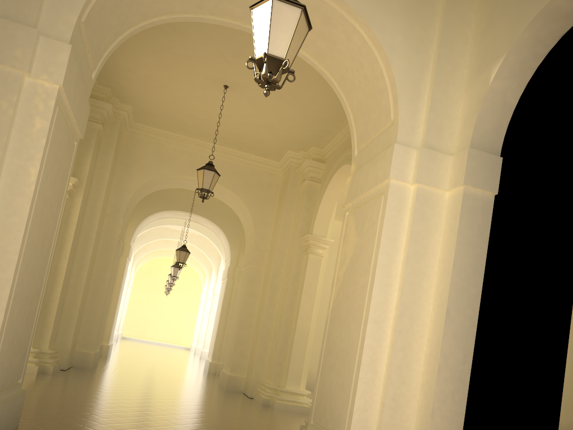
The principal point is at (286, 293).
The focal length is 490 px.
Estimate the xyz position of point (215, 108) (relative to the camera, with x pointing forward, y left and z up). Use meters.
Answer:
(11.39, 1.64, 4.29)

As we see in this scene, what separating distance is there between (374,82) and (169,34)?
4.60 meters

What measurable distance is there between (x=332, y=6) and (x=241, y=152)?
8.17 meters

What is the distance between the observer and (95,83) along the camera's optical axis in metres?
11.1

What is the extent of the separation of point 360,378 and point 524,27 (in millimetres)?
3993

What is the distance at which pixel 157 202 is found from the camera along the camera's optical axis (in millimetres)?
17673

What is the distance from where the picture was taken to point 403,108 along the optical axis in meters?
5.75

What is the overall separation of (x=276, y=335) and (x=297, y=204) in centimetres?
353

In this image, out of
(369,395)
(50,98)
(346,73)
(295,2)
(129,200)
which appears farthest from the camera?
(129,200)

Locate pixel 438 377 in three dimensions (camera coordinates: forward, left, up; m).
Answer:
(5.22, -1.62, -0.90)

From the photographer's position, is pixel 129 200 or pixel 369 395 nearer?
pixel 369 395

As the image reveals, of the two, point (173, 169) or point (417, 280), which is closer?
point (417, 280)

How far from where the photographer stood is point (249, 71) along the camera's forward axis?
377 inches

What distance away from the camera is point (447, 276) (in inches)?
212

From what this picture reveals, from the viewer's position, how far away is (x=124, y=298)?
1159 inches

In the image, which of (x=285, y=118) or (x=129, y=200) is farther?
(x=129, y=200)

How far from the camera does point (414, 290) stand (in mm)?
5544

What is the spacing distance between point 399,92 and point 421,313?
8.51ft

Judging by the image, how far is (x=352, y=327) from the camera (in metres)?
5.87

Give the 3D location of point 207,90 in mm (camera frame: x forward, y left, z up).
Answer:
(10610, 1714, 4388)

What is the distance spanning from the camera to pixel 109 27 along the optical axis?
5762 mm

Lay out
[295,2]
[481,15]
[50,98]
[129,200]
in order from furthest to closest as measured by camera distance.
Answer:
[129,200], [481,15], [50,98], [295,2]

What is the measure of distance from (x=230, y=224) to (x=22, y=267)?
13725mm
